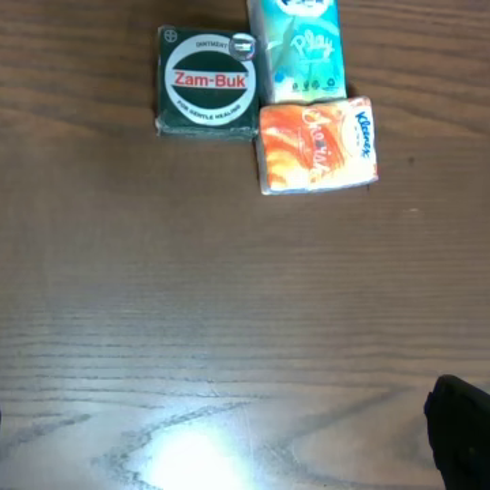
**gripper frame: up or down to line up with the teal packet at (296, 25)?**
up

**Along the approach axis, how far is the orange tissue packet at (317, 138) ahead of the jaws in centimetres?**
20.4

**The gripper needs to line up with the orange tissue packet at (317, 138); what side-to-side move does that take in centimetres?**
6.6 right

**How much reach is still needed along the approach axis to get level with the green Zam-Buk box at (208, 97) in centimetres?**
21.2

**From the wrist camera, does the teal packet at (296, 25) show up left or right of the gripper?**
right

